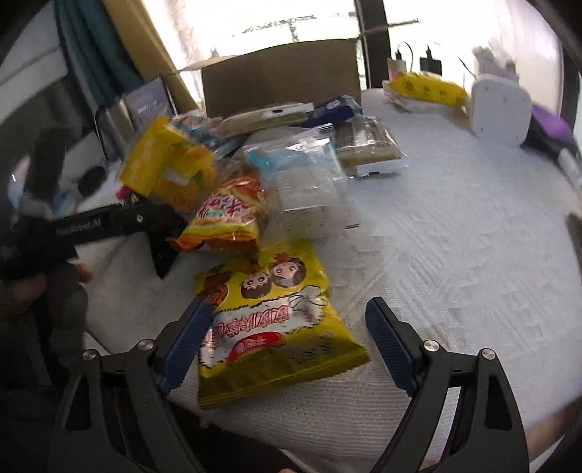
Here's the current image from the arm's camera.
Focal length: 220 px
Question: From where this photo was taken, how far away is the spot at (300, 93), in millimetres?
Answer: I'd estimate 289 mm.

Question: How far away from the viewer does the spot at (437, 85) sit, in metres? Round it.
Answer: About 0.23 m from the camera.

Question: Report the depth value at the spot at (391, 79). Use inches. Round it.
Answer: Depth: 14 in.

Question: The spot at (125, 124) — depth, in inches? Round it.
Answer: Roughly 14 in from the viewpoint.

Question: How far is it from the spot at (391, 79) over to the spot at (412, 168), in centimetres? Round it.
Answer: roughly 33 cm

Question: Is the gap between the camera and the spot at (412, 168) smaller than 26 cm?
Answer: Yep.

